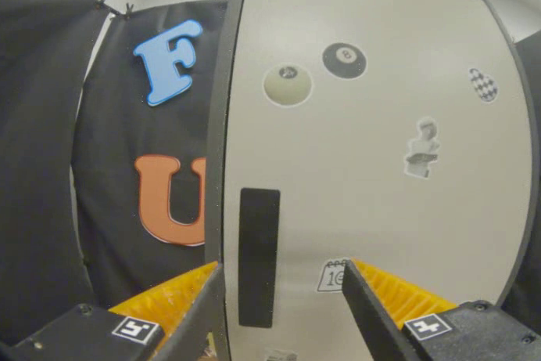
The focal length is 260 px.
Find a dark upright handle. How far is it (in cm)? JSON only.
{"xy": [259, 258], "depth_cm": 20.7}
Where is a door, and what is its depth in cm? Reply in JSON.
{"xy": [377, 193], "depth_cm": 20.7}
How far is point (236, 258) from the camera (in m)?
0.206
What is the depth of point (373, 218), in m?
0.206
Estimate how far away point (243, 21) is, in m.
0.218
